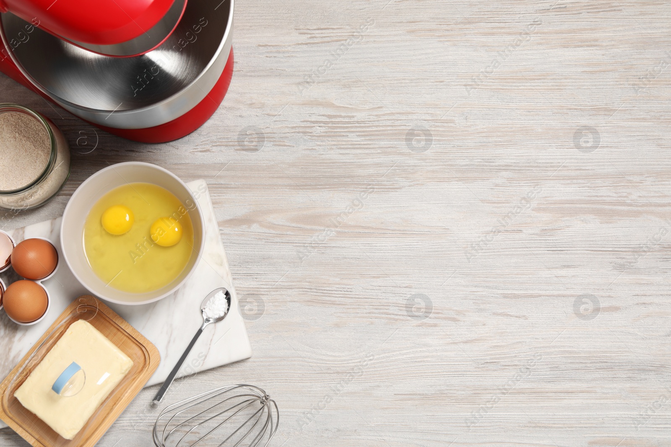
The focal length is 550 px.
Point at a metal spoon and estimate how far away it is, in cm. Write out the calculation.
Pixel: (193, 341)
Opposite edges: (154, 404), (225, 289)
Span in the image = √((225 - 154)² + (404 - 289)²) = 135 px
Real span ≈ 16.2 cm
Distance from the camera = focal length × real span / span in the image = 550 × 16.2 / 135 = 66.0 cm
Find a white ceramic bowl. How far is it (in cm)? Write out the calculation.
Pixel: (99, 191)
Opposite edges: (75, 277), (174, 175)
Span in the image = √((174 - 75)² + (277 - 175)²) = 142 px
Real span ≈ 15.6 cm
Distance from the camera = focal length × real span / span in the image = 550 × 15.6 / 142 = 60.4 cm
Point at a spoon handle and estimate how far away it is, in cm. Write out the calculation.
Pixel: (176, 368)
Opposite edges: (154, 404), (204, 324)
Span in the image = √((204 - 154)² + (404 - 324)²) = 94 px
Real span ≈ 11.3 cm
Distance from the camera = focal length × real span / span in the image = 550 × 11.3 / 94 = 66.1 cm
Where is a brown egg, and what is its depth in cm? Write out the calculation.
Pixel: (34, 259)
Opposite edges: (11, 260), (58, 257)
Span in the image = √((58 - 11)² + (260 - 257)²) = 47 px
Real span ≈ 5.2 cm
Distance from the camera = focal length × real span / span in the image = 550 × 5.2 / 47 = 60.9 cm
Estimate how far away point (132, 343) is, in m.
0.65
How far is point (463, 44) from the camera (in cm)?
74.5
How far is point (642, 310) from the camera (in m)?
0.75
